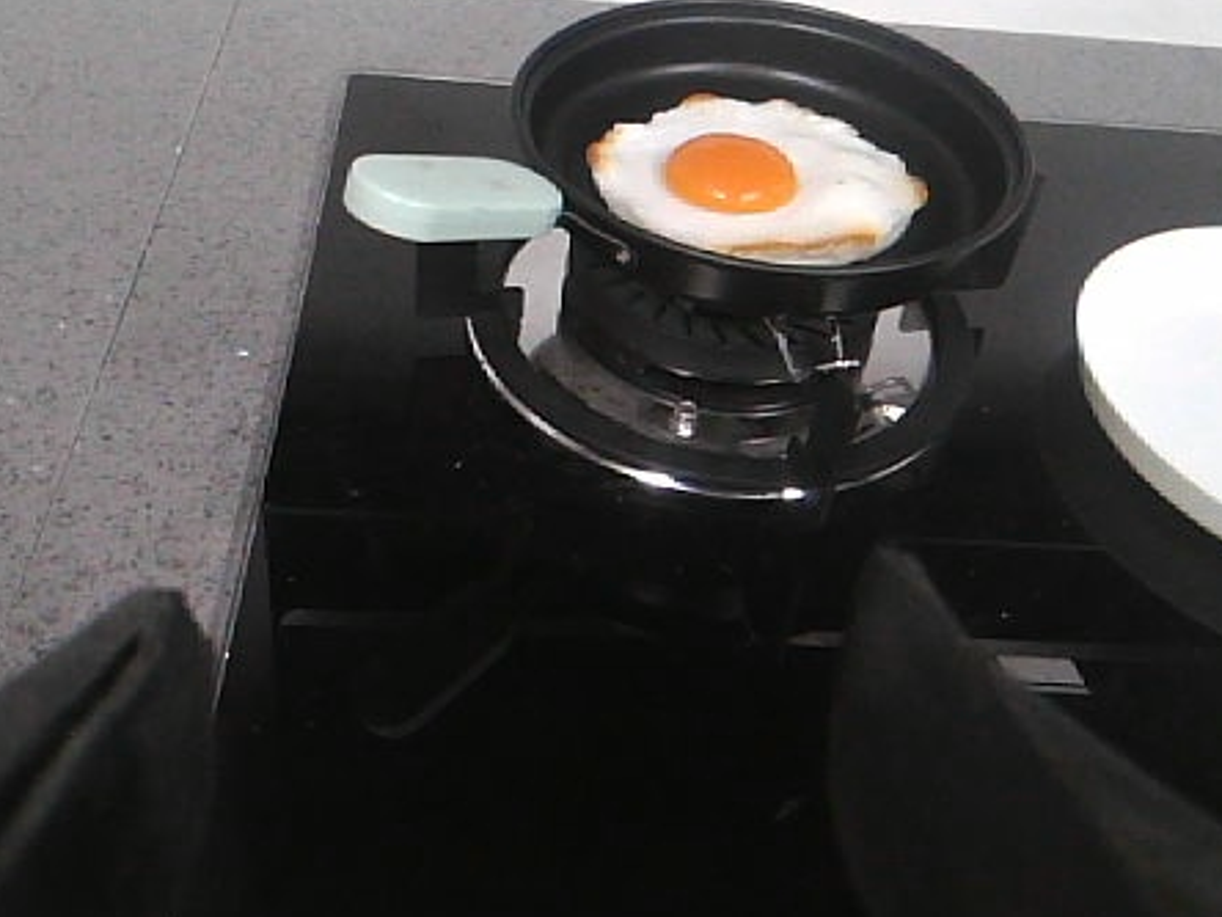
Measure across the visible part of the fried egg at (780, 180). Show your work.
Real span ≈ 10.5 cm
Endpoints: (590, 149), (919, 204)
Span in pixels = √((919 - 590)² + (204 - 149)²) = 334 px
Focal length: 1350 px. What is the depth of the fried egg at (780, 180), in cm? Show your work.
Distance = focal length · real span / span in pixels = 1350 · 10.5 / 334 = 42.4 cm
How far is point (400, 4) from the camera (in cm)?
66.3
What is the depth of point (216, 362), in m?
0.454
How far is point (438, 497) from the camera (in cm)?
41.2
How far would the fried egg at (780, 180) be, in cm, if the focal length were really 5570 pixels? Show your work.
Distance = focal length · real span / span in pixels = 5570 · 10.5 / 334 = 175.1 cm
